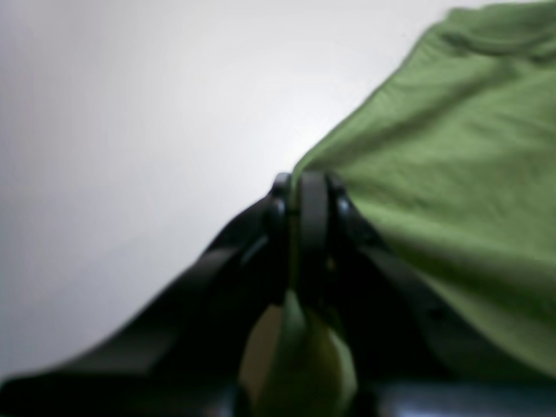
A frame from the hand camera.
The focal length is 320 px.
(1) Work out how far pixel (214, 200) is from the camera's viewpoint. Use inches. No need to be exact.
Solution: I'd estimate 6 inches.
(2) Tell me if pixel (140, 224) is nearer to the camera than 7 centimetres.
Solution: no
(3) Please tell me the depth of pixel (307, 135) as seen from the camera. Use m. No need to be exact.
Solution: Depth: 0.17 metres.
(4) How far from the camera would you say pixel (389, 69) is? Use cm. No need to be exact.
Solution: Its depth is about 19 centimetres.
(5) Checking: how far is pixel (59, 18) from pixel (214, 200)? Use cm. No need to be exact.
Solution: Around 13 centimetres, point to point.
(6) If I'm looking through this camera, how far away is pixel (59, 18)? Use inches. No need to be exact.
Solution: Estimated at 7 inches.
